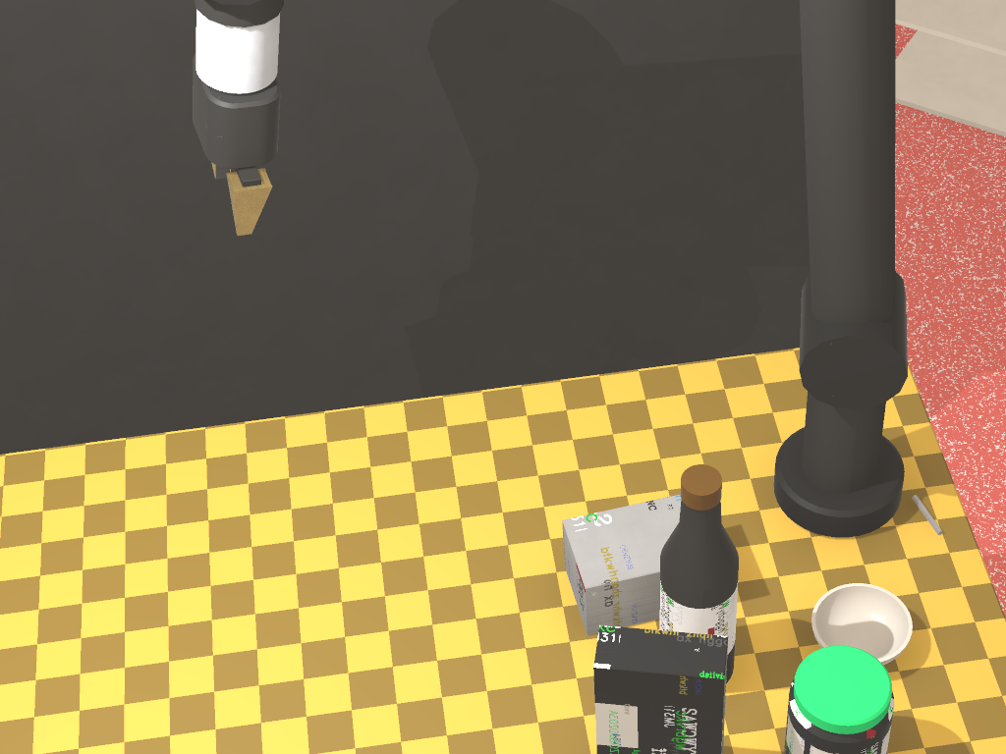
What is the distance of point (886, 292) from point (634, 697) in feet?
1.210

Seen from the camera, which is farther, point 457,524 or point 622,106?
point 622,106

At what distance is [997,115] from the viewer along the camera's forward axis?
3.041m

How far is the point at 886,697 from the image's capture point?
145.1cm

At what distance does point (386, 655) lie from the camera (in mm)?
1629

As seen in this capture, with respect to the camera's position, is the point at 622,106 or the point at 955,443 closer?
the point at 622,106

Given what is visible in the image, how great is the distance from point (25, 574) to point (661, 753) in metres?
0.589

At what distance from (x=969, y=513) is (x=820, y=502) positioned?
2.976ft

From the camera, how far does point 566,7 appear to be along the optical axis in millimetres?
1870

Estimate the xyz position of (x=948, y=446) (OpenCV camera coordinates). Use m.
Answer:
(0.586, 0.091, 2.595)

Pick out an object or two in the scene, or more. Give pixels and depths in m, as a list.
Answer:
- bottle (700, 565): 1.475 m

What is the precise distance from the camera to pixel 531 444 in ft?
5.843

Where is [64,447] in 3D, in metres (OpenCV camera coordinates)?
(-0.403, 0.065, 1.811)

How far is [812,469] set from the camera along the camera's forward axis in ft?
5.494

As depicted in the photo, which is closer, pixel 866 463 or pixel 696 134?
pixel 866 463

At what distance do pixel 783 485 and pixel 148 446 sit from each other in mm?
577

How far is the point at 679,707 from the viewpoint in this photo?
56.73 inches

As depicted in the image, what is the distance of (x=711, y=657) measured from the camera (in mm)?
1420
